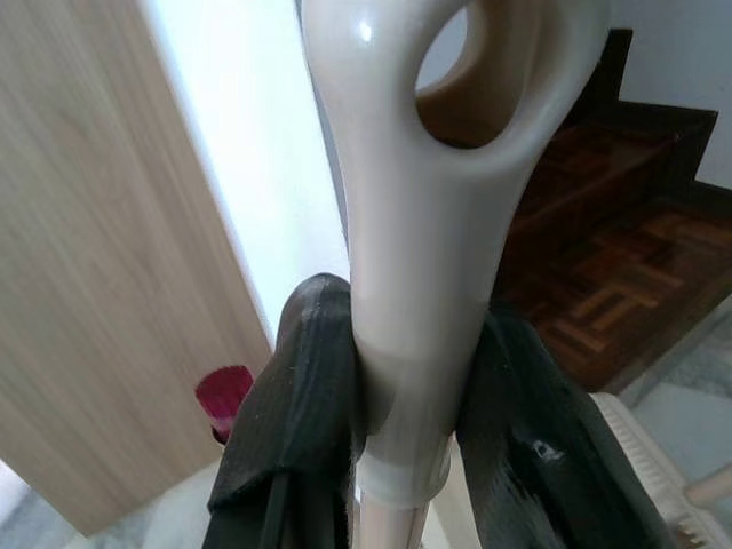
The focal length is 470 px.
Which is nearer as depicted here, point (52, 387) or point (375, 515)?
point (375, 515)

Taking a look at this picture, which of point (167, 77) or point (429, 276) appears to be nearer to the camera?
point (429, 276)

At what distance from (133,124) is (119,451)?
59.8 centimetres

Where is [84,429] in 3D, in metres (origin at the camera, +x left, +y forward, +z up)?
(0.501, 0.823, -0.279)

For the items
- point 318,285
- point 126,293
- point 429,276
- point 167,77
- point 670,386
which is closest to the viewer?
point 429,276

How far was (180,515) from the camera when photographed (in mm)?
926

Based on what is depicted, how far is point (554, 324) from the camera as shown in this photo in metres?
0.889

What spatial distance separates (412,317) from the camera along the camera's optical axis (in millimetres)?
65

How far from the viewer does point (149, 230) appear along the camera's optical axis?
29.12 inches

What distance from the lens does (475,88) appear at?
64 millimetres

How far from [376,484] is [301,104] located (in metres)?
0.267

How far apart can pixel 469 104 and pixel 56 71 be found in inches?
28.35

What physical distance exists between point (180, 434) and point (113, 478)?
0.138 m

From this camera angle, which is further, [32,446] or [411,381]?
[32,446]

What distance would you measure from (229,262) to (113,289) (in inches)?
7.39

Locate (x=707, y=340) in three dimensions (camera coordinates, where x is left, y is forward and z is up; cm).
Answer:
(-75.5, 102.6, -15.2)

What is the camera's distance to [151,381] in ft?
2.783

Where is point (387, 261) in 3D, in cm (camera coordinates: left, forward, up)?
(-0.3, 6.2, 0.1)

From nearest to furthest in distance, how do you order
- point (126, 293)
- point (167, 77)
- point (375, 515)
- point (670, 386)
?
point (375, 515) < point (167, 77) < point (126, 293) < point (670, 386)

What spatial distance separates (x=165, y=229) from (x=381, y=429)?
749mm

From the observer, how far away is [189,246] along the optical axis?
0.784m

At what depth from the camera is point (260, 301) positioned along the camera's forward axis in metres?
0.816

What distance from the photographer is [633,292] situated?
928mm
